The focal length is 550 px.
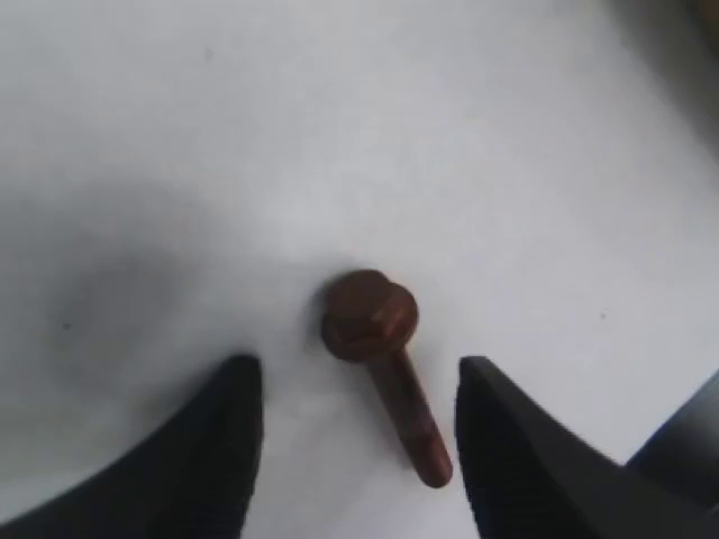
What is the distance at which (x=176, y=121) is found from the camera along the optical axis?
3.75 inches

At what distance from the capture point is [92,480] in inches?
2.86

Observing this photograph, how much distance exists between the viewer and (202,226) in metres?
0.105

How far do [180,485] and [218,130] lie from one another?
0.058 m

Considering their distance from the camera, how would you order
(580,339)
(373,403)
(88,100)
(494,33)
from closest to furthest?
1. (88,100)
2. (494,33)
3. (373,403)
4. (580,339)

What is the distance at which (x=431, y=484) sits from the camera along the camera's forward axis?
150 millimetres

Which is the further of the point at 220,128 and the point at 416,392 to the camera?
the point at 416,392

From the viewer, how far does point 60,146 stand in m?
0.090

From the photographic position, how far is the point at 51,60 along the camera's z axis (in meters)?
0.085

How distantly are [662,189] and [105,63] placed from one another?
0.448 feet

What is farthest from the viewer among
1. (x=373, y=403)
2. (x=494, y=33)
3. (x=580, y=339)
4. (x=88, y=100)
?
(x=580, y=339)

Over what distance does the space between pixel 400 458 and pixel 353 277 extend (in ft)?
0.222

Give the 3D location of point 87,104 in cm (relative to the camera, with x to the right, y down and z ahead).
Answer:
(-4.4, -2.2, 8.9)

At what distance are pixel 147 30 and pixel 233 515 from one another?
0.082 meters

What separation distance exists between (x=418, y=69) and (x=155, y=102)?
49 millimetres

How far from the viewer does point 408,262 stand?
0.128 meters

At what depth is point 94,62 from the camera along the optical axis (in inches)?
3.42

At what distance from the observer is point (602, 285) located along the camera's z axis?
15.8 cm

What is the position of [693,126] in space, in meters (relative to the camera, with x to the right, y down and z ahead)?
(0.086, -0.031, 0.144)

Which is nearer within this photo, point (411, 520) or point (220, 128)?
point (220, 128)

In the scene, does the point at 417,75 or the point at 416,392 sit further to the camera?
the point at 416,392

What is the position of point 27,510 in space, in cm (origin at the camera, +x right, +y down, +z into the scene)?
(-7.0, 5.6, 11.7)
